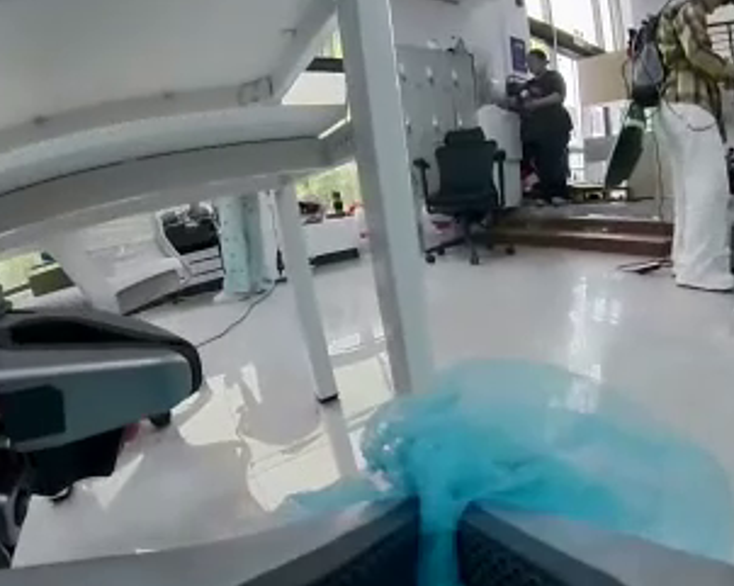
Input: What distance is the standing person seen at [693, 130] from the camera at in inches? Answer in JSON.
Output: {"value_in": 44}
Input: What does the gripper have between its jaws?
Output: A sheer, bright blue plastic or fabric-like material.
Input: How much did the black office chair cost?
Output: Can't tell from the photo.
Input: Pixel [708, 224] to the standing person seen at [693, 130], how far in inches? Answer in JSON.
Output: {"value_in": 17}
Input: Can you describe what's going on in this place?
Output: This is a bright indoor room with a shiny pale floor, seen from a low angle beside a white table. A black office chair stands near some low brown steps, and a person in dark clothes is in the background by the windows. On the right, someone in a plaid shirt and white trousers is wearing a backpack.
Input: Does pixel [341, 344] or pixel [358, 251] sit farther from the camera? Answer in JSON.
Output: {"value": "pixel [358, 251]"}
